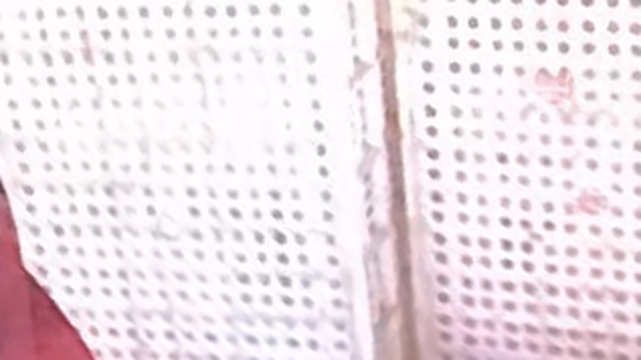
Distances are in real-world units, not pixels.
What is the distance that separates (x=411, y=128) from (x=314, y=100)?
12.4 centimetres

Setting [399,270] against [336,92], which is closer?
[336,92]

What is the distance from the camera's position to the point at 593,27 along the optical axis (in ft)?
4.00

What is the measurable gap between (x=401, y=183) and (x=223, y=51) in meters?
0.22

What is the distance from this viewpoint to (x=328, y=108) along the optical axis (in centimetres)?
124.6

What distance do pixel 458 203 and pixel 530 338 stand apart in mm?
144

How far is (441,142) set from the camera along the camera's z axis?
1.32 meters

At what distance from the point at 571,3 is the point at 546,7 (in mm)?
21

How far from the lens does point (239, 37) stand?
1230 millimetres

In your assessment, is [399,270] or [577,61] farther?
[399,270]

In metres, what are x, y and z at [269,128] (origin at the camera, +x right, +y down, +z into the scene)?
(-0.042, -0.042, 1.255)

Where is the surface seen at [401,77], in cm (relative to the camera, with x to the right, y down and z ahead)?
(6.9, -8.7, 130.0)

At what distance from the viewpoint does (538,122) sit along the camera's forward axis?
127.3 centimetres

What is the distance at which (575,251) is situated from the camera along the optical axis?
1.33 meters

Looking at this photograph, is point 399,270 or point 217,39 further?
point 399,270

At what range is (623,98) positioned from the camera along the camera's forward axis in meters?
1.25

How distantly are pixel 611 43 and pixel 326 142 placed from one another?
0.24 m

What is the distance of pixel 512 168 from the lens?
131.0 cm

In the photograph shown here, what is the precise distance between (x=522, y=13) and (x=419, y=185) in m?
0.20

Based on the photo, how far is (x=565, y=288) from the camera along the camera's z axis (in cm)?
135.2

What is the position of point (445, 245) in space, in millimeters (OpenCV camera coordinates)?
(112, 58, 1375)
